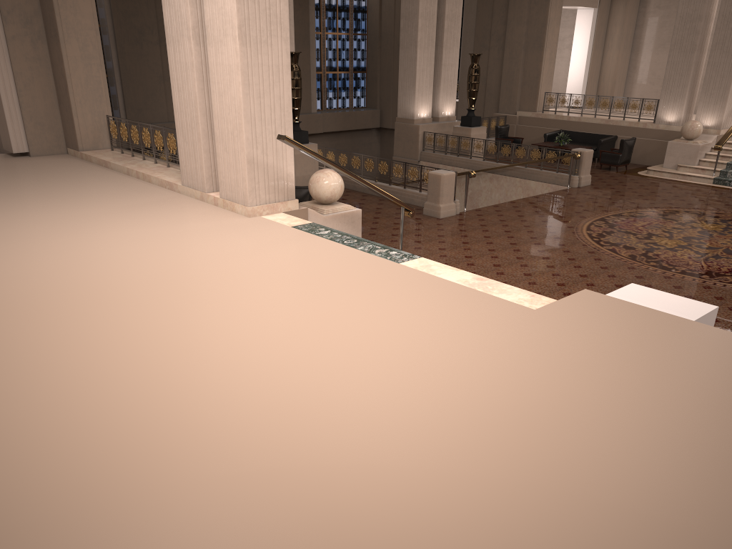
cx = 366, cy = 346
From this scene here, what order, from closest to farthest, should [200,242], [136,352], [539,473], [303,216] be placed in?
[539,473], [136,352], [200,242], [303,216]

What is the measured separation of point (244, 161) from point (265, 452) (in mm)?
5126

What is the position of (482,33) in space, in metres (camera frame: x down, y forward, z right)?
(-10.41, 20.92, 3.88)

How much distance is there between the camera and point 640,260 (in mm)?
9612

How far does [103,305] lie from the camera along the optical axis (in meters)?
5.05

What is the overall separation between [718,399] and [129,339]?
388cm

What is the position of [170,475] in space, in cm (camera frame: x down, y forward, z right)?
(62, 306, -95)

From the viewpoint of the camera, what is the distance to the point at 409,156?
18191 millimetres

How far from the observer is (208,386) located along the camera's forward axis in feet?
12.7

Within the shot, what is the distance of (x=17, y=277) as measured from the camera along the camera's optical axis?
222 inches

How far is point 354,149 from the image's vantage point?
1008 inches

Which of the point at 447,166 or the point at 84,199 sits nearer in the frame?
the point at 84,199

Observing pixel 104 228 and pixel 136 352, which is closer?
pixel 136 352

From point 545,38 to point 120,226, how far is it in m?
16.8

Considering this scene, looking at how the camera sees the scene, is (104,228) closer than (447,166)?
Yes

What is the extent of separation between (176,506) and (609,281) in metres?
7.39

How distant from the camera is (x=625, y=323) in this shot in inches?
191

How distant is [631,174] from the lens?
53.9 ft

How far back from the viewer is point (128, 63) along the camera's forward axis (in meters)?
18.5

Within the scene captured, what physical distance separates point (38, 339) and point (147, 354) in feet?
2.84

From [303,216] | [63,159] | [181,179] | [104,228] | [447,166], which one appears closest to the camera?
[104,228]

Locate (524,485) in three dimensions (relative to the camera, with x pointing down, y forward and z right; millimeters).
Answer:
(664, 3025, 761)

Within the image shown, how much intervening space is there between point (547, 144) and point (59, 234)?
14848 mm
